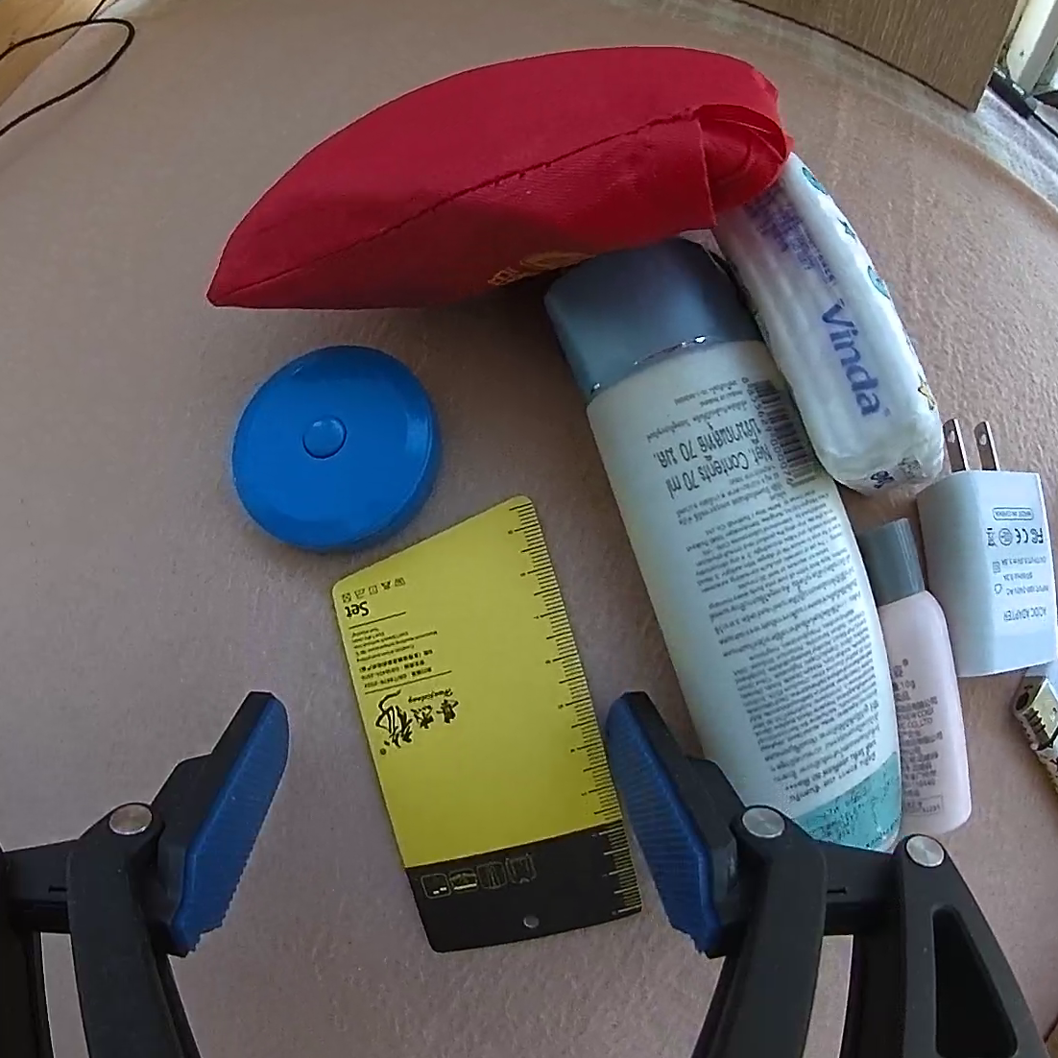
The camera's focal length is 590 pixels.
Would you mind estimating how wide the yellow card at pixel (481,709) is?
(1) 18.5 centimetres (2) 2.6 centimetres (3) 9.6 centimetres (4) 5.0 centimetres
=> 4
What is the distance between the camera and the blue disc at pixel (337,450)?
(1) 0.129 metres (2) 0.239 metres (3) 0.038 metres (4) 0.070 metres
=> 1
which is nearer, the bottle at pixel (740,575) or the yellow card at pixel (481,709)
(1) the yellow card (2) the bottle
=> 2
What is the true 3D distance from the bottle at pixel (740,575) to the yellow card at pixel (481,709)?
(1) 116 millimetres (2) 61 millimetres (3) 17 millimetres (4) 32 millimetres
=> 2
